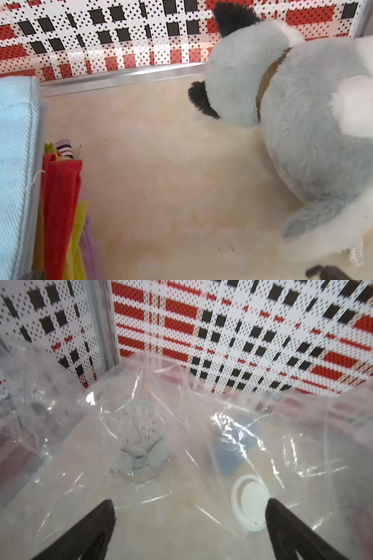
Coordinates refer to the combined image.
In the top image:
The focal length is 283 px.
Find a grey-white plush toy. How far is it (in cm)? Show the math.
Location: (318, 128)
Edges: (308, 262), (347, 38)
Size in pixels = √((347 − 308)² + (262 − 38)²) = 227 px
Actual size ≈ 17.0 cm
Distance = focal length × actual size / size in pixels = 283 × 17.0 / 227 = 21.2 cm
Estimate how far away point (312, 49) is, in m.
0.247
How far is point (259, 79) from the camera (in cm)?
27.7
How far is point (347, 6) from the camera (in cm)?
40.0
